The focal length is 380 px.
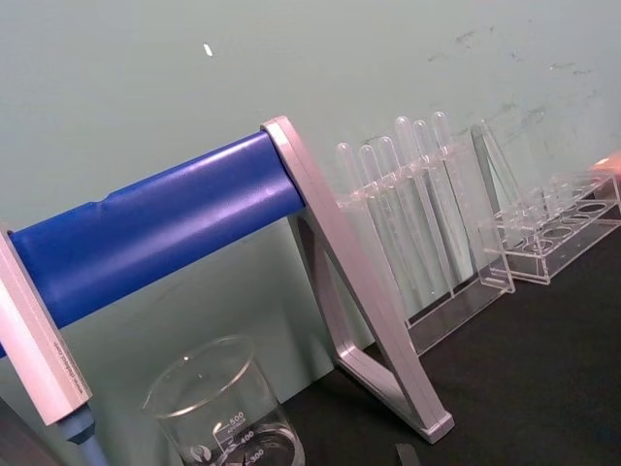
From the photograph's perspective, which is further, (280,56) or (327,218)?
(280,56)

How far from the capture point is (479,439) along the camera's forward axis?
34.4 centimetres

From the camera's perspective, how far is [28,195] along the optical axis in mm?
391

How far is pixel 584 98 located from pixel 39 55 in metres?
0.840

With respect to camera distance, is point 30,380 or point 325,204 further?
point 325,204

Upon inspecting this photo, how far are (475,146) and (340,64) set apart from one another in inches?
9.83

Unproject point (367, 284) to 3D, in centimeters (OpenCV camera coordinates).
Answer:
(4.7, 5.0, 32.9)

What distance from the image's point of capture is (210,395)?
329 millimetres

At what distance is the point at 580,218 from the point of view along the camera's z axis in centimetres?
60.3

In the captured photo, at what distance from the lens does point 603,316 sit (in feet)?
1.378

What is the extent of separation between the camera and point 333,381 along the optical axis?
47.9cm

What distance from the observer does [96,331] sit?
419mm

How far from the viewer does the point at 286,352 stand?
0.508 m

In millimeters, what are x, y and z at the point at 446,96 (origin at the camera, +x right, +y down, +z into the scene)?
(204, -198, 578)

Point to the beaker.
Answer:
(229, 416)

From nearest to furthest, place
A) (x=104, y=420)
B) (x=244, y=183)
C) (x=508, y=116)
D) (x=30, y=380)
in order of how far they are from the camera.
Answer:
(x=30, y=380)
(x=244, y=183)
(x=104, y=420)
(x=508, y=116)

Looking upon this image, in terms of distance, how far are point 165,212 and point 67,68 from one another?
24.4 cm
